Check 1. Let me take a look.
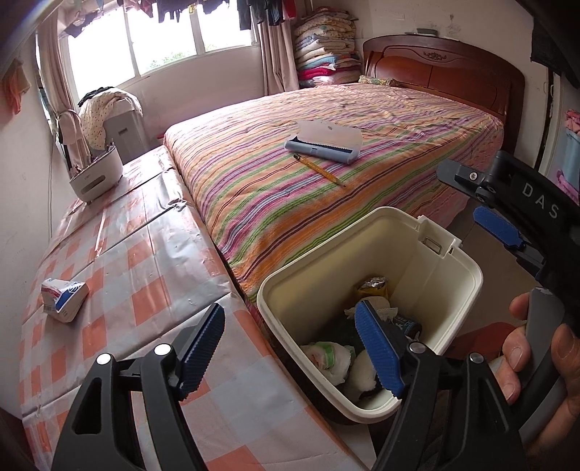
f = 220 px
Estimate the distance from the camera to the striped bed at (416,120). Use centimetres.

60.4 cm

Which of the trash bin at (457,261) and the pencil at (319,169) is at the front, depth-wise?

the trash bin

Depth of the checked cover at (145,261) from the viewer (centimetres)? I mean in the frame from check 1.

28.2 cm

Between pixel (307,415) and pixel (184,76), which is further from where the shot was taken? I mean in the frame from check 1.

pixel (184,76)

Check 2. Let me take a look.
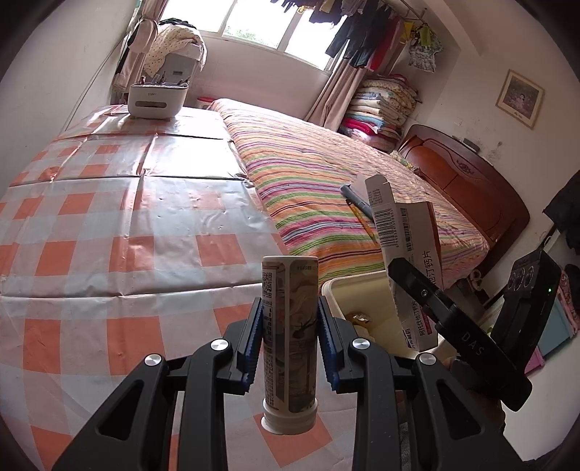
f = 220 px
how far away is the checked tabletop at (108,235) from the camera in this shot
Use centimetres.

21.2 cm

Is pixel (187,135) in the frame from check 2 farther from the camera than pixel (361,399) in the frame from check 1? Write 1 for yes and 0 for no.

1

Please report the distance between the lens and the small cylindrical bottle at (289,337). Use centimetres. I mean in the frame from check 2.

9.4 cm

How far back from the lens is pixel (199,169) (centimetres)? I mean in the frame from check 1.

49.9 cm

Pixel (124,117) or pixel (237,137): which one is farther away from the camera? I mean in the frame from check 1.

pixel (124,117)

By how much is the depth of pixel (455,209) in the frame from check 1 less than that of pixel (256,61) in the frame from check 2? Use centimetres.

117.9 cm

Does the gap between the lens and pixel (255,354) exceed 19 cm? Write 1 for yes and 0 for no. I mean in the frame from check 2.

0

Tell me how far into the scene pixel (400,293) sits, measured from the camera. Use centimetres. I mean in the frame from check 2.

16.5 cm

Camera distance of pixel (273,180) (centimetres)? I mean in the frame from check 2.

49.8 cm

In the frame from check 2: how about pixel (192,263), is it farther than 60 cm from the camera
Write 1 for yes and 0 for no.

0

